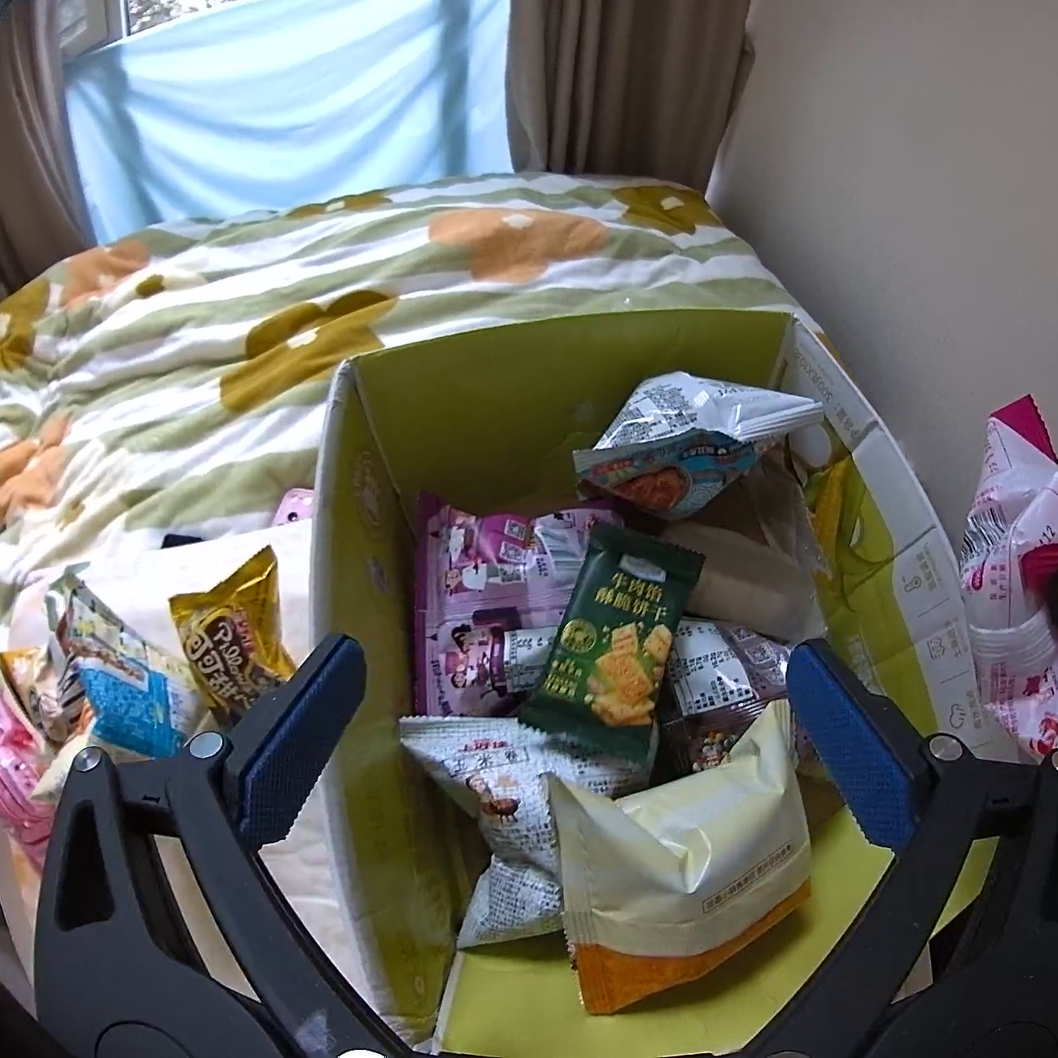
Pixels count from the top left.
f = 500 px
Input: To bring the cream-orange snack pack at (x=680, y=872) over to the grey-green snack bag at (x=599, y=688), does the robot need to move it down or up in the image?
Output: Up.
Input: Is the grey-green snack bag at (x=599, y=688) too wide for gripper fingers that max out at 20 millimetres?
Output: Yes.
